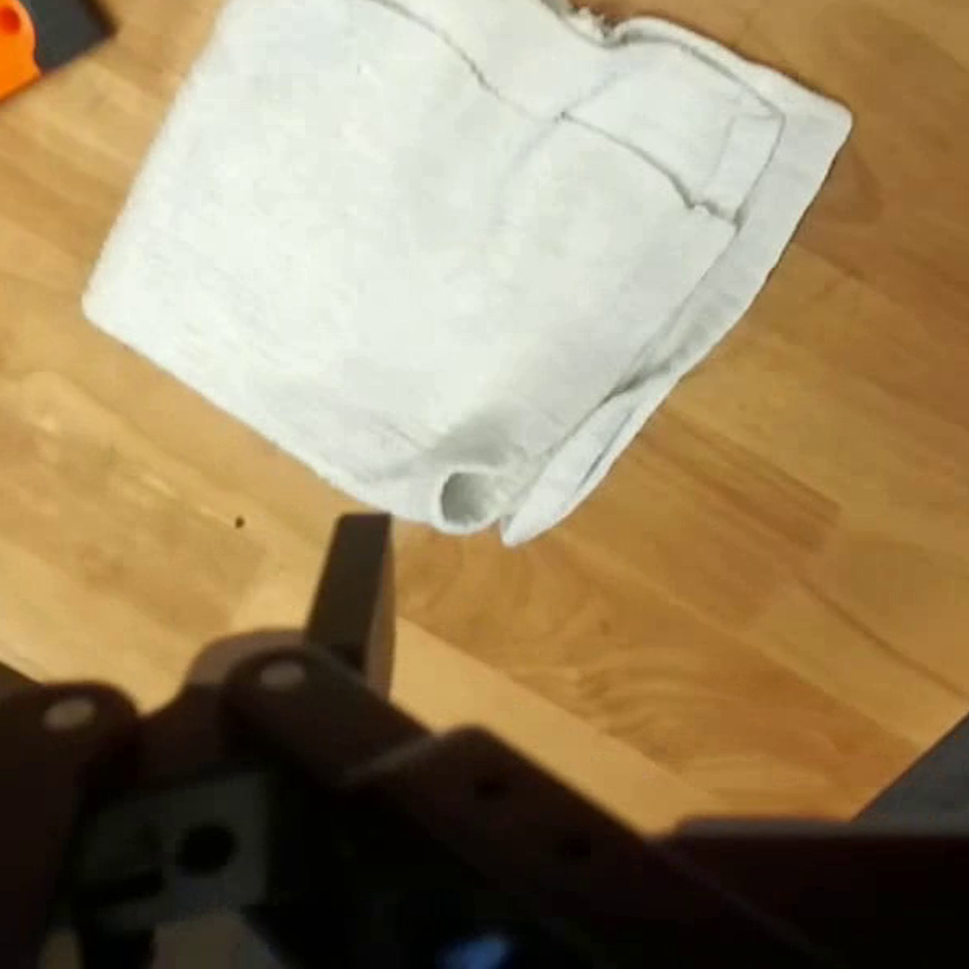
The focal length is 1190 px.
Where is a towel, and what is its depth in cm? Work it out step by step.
Position in the image: (476, 187)
Edge pixels: (188, 73), (700, 360)
Size in the image = √((700 − 188)² + (360 − 73)²) = 587 px
Real size ≈ 20.2 cm
Depth = focal length × real size ÷ size in the image = 1190 × 20.2 ÷ 587 = 41.0 cm
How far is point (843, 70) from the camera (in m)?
0.379
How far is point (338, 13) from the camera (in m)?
0.384
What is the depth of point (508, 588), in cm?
49.9
